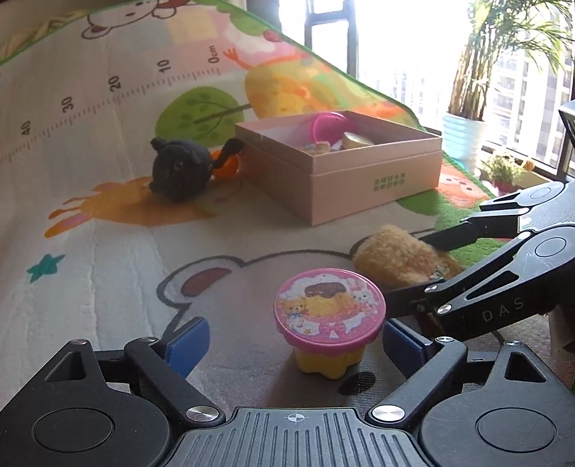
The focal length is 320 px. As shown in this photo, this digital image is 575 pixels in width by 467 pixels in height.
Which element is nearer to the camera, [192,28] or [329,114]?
[329,114]

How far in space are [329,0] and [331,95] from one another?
2.640 m

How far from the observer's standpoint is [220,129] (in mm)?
539

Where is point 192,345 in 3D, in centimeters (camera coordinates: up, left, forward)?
(-4.4, 3.8, 11.7)

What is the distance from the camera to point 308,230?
0.964ft

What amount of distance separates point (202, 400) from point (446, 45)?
2633mm

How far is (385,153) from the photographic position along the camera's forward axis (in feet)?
1.003

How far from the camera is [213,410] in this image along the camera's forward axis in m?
0.060

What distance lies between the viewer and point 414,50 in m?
2.134

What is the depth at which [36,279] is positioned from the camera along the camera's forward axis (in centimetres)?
22.4

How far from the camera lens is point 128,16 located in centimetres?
50.3

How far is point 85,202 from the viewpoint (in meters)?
0.370

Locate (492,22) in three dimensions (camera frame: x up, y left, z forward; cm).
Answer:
(121.6, -114.4, 120.6)

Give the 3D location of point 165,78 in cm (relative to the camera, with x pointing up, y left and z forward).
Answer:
(29.2, 23.0, 51.3)

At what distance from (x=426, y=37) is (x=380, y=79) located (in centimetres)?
63.4

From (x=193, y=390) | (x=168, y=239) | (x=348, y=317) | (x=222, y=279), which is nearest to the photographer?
(x=193, y=390)

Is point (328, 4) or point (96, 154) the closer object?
point (96, 154)

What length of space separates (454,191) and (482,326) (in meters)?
0.297

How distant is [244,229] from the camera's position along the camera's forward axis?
301 mm

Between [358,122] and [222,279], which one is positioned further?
[358,122]

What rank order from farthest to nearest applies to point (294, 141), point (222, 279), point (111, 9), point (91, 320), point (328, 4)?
point (328, 4)
point (111, 9)
point (294, 141)
point (222, 279)
point (91, 320)

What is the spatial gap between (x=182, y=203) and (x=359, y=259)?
0.743ft

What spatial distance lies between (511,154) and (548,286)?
6.988 ft
